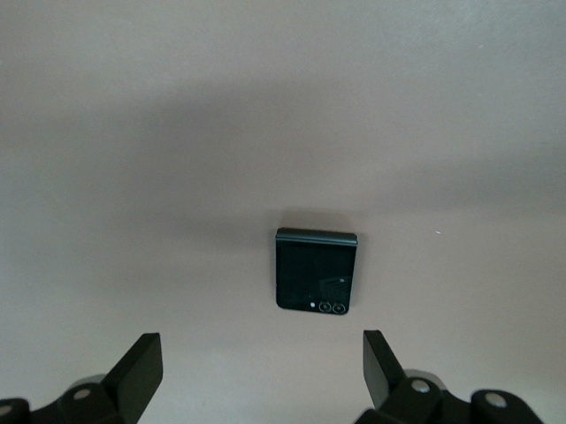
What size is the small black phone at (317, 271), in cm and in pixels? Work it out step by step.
True size ≈ 6.9 cm
Opposite edges: (275, 267), (353, 275)
Size in pixels = √((353 − 275)² + (275 − 267)²) = 78 px
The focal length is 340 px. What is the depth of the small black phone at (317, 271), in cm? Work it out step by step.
Distance = focal length × true size ÷ size in pixels = 340 × 6.9 ÷ 78 = 30.1 cm
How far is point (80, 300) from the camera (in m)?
0.386
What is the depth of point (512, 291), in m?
0.306
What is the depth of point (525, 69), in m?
0.232
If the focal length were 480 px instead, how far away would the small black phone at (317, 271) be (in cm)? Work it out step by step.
Distance = focal length × true size ÷ size in pixels = 480 × 6.9 ÷ 78 = 42.5 cm
